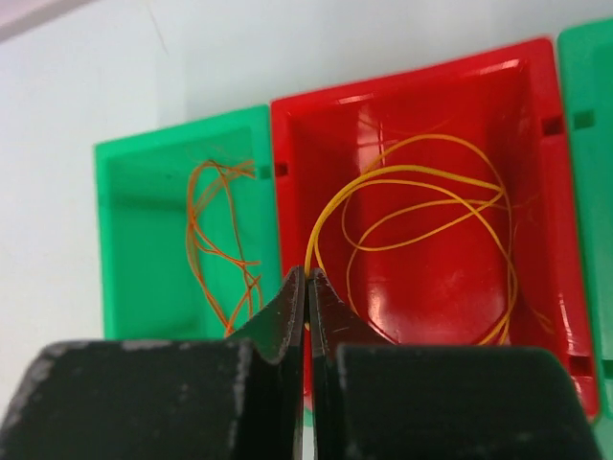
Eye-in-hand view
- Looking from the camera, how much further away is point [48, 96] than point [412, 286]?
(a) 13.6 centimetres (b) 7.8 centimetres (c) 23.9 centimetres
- (a)
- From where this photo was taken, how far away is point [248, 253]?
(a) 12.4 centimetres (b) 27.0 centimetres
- (b)
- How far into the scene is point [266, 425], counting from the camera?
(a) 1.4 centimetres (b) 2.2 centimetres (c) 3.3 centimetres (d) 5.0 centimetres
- (d)
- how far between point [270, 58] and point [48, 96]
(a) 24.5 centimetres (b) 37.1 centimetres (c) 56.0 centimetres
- (a)
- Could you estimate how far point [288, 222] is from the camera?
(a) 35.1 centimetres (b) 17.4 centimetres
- (b)
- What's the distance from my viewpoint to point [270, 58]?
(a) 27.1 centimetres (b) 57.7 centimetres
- (a)
